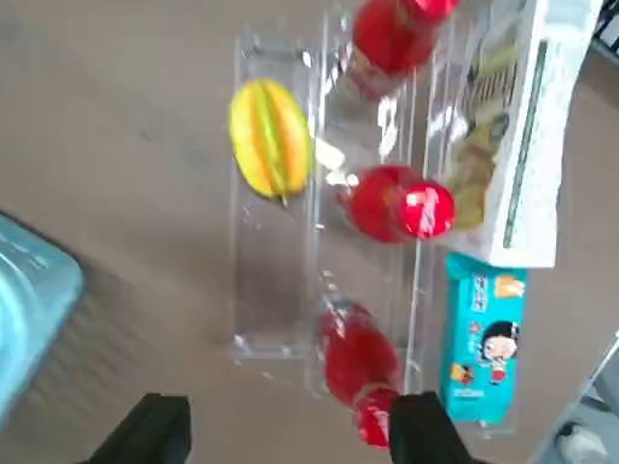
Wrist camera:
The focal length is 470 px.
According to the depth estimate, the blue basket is 28.8 centimeters from the camera.
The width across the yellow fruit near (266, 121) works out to 6.8 centimeters.
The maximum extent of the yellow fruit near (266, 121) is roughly 10.9 centimeters.
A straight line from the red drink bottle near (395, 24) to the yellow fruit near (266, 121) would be 17.9 centimeters long.
